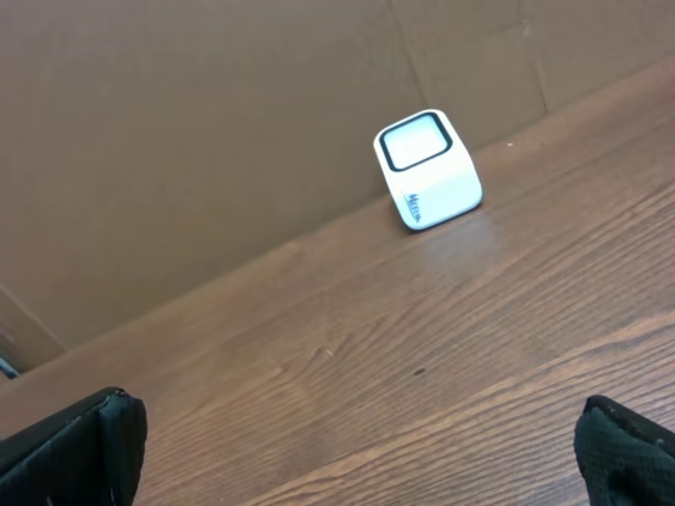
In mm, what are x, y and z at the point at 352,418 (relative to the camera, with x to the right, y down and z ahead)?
(11, 118, 326)

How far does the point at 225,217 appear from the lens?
64.3 cm

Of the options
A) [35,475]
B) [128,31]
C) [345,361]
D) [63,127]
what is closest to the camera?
[35,475]

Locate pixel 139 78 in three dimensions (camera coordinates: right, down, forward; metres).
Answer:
(-0.236, -0.209, 0.554)

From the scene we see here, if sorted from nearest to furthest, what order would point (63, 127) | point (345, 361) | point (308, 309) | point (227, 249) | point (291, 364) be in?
1. point (345, 361)
2. point (291, 364)
3. point (308, 309)
4. point (63, 127)
5. point (227, 249)

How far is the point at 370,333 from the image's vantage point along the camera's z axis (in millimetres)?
394

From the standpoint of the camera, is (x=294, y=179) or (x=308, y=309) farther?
(x=294, y=179)

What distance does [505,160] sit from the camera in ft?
1.79

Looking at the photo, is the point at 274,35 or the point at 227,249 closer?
the point at 274,35

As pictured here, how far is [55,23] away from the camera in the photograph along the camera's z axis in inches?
20.60

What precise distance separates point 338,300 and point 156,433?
206mm

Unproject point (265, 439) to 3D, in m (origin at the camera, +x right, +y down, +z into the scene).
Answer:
(-0.055, 0.142, 0.349)

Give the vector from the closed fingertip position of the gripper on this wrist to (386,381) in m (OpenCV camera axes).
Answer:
(0.033, 0.062, 0.245)

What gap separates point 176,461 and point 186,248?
34.7cm

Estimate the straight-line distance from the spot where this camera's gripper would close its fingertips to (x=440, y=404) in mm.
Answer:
225

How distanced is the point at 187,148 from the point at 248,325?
0.827 ft

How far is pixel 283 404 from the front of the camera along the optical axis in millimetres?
372

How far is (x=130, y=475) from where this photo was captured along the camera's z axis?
0.312 ft

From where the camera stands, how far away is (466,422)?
27.9cm

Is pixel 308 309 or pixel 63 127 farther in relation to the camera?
pixel 63 127

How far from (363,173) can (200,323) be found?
0.29 metres

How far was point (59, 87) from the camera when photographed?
21.83 inches

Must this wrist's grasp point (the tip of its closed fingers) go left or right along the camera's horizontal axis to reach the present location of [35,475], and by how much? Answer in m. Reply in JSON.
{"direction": "left", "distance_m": 0.048}

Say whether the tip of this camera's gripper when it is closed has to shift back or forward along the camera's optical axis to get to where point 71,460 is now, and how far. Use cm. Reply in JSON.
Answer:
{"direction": "back", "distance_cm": 1.7}

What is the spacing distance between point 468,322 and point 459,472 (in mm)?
123

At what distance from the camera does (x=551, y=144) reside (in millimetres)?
527

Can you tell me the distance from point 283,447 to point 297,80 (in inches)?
16.66
